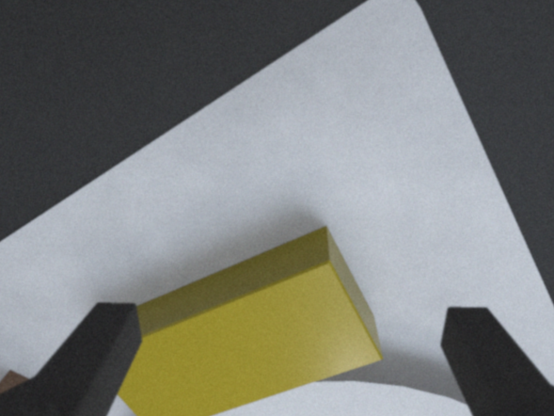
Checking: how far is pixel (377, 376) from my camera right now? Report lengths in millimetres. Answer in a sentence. The estimated depth of pixel (377, 376) from the camera is 211 mm.
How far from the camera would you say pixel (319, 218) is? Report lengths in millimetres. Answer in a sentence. Measured from the camera, pixel (319, 218) is 176 mm away.
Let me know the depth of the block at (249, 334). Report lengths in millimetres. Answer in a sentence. The distance between the lens and the block at (249, 334) is 168 mm.
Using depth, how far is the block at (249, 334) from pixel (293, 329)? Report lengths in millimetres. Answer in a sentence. Measured in 3D, the distance from the block at (249, 334) to pixel (293, 329) is 18 mm.
